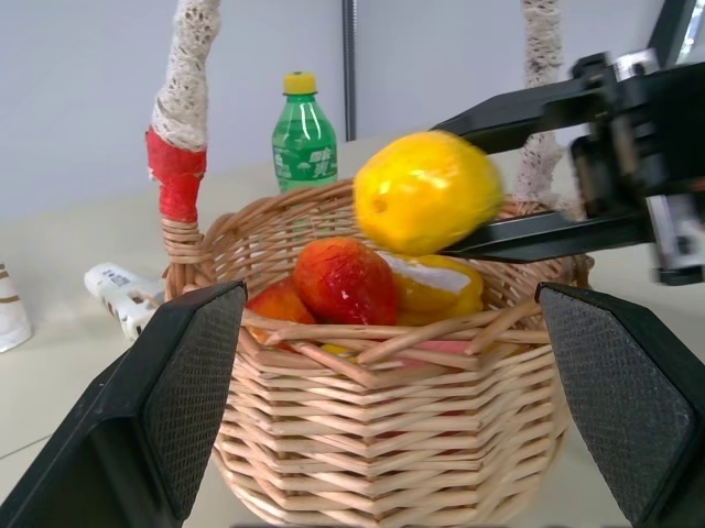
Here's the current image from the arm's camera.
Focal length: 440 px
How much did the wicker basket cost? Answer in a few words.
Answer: Can't tell from the photo.
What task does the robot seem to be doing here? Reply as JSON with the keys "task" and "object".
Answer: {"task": "moving a fruit into or out of a basket", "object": "yellow fruit"}
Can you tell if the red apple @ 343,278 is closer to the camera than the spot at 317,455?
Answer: no
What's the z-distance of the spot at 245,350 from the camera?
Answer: Its depth is about 14.9 cm.
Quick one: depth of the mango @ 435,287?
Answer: I'd estimate 25.4 cm.
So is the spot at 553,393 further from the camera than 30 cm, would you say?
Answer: no
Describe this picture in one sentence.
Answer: A black robotic gripper holds a yellow fruit over a wicker basket containing red and yellow fruit, with a green bottle with a yellow cap standing behind it and another gripper's dark jaws in the foreground.
